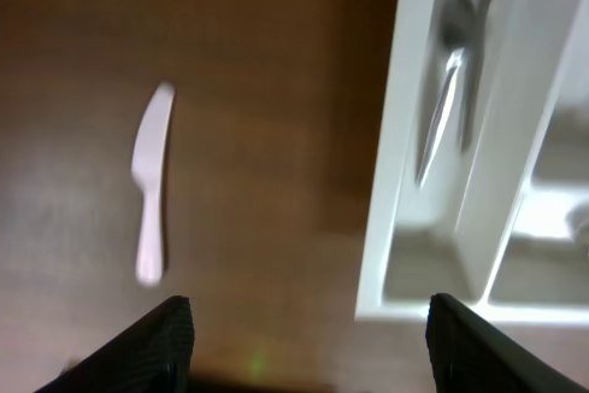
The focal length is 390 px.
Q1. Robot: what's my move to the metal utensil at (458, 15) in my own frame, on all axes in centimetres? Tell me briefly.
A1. 8.8 cm to the right, 5.6 cm up and 18.3 cm forward.

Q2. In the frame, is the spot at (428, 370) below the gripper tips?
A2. Yes.

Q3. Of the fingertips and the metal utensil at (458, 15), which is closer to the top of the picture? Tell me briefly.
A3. The metal utensil at (458, 15) is nearer the top of the picture than the fingertips.

